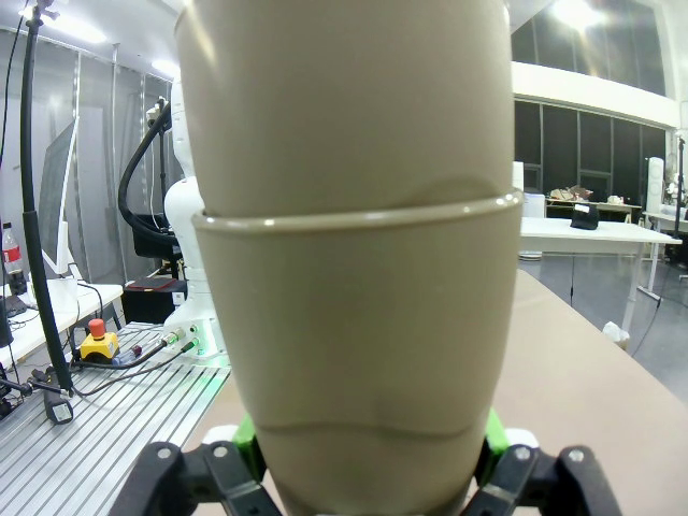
### Looking at this photo, what's the depth of the spot at (24, 393)?
471 millimeters

### Give me the depth of the spot at (102, 92).
2916 millimeters

### Is the spot at (54, 231) out past 1600 millimeters from the camera? Reply YES or NO.
NO

